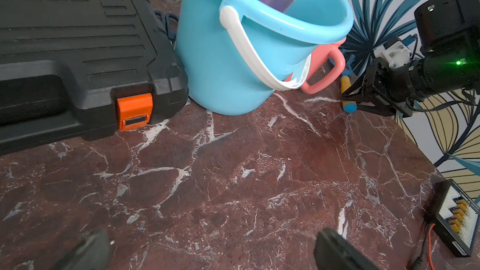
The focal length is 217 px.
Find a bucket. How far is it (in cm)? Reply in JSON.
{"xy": [211, 73], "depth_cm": 27.6}
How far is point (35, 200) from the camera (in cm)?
21.2
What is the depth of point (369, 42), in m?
0.604
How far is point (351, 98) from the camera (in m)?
0.444
